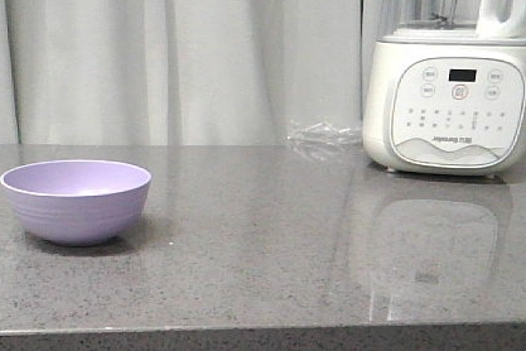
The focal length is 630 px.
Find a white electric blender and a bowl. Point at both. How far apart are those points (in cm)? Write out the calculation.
White electric blender: pixel (459, 47), depth ≈ 75.6 cm
Bowl: pixel (78, 203), depth ≈ 51.3 cm
Difference across the image ≈ 46.4 cm
Depth difference = 75.6 - 51.3 = 24.3 cm
Total distance = √(difference across the image² + depth difference²) = √(46.4² + 24.3²) = 52.4 cm
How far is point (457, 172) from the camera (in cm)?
80.5
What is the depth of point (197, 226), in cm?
63.0
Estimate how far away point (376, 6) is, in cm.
96.8
